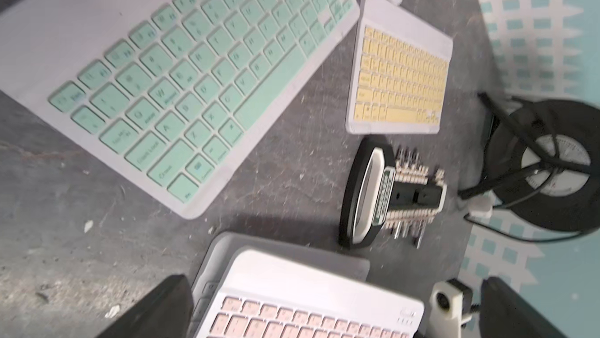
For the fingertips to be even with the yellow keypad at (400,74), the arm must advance 319 millimeters.
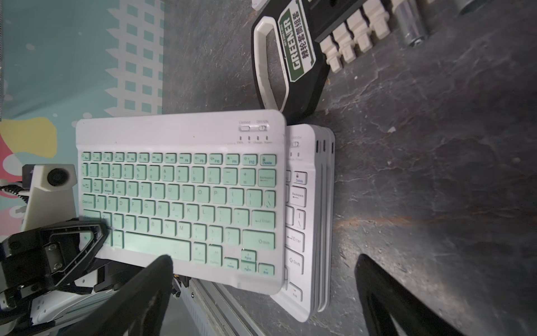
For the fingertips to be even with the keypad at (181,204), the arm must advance 84 millimeters.
